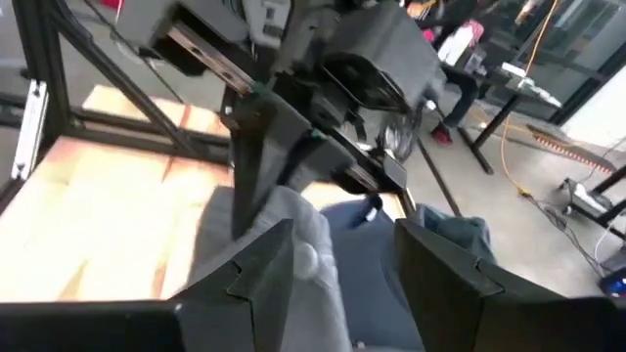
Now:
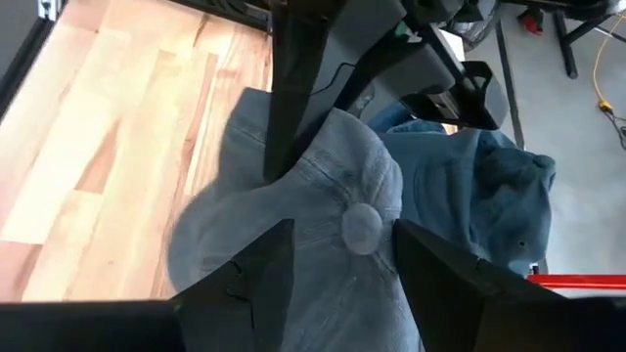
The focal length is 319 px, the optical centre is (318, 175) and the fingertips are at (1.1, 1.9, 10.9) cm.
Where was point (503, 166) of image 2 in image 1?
[449, 233]
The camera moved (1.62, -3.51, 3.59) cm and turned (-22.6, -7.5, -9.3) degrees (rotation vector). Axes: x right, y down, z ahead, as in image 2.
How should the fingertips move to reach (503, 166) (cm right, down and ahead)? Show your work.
Same point in image 1: (449, 233)
Lens distortion: small
Corrected for the turn = (449, 233) rotated by (22.6, 7.5, 9.3) degrees = (499, 131)
Disparity in y = 131 - 166 = -35 px
Pixels from centre = 131 - 175 = -44 px
Depth = (focal length × move down - pixels from centre × move ahead) / disparity = (319 × (-3.51) - (-44) × 3.59) / (-35) = (-1119.69 - (-157.96)) / (-35) = -961.73 / (-35) = 27.5 cm
Right of the camera ≈ 16.1 cm
Down from the camera ≈ -0.8 cm
Offset = (right, down, depth) - fingertips = (16.1, -0.8, 27.5) - (1.1, 1.9, 10.9) = (15.0, -2.7, 16.6) cm
Would the fingertips close on that exact spot? no
